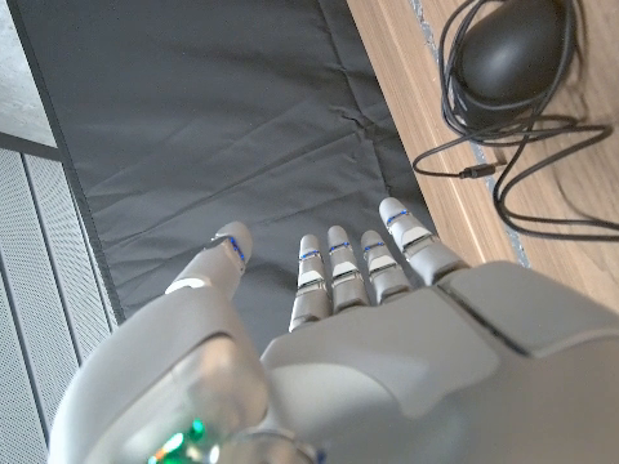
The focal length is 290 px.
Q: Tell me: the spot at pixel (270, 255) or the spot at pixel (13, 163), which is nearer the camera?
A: The spot at pixel (270, 255).
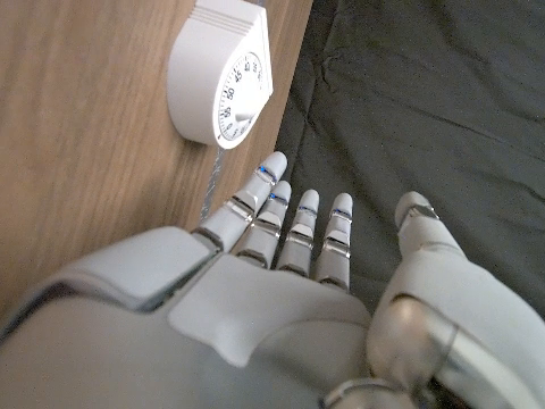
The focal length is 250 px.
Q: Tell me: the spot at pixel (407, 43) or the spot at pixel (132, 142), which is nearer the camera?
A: The spot at pixel (132, 142).
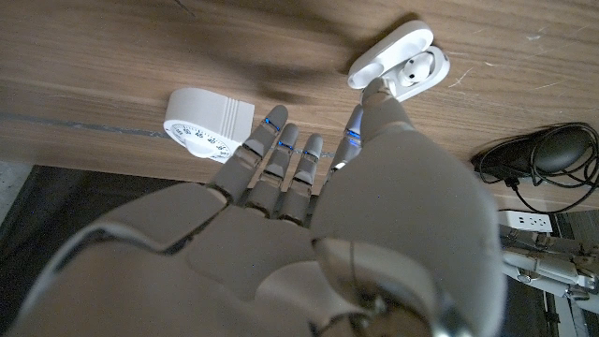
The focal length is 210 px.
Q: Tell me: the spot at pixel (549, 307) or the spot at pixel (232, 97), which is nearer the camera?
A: The spot at pixel (232, 97).
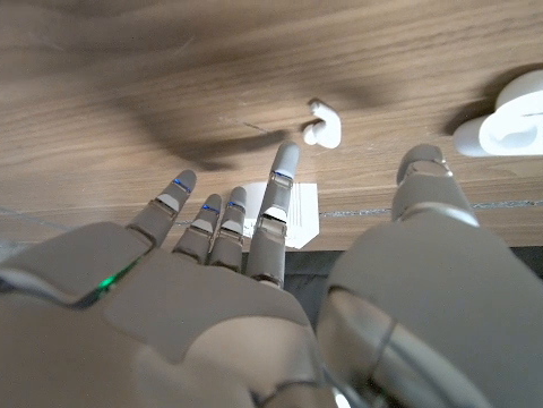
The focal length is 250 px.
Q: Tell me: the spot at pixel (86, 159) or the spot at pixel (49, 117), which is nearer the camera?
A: The spot at pixel (49, 117).
